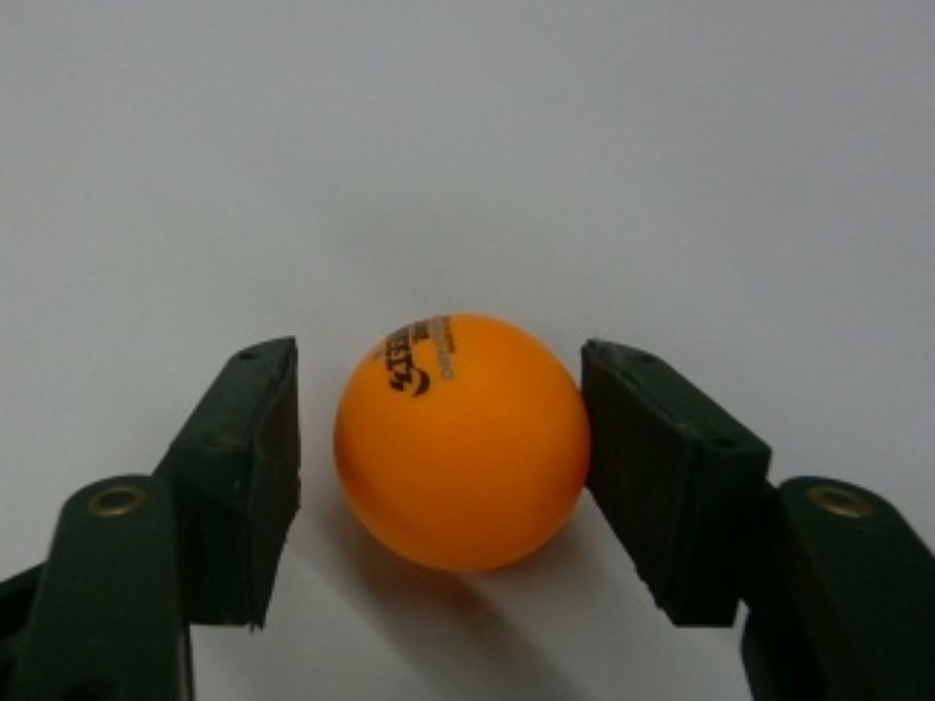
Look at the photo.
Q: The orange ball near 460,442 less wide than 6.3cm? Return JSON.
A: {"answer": true}
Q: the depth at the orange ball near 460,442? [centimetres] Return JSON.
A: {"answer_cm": 7.5}
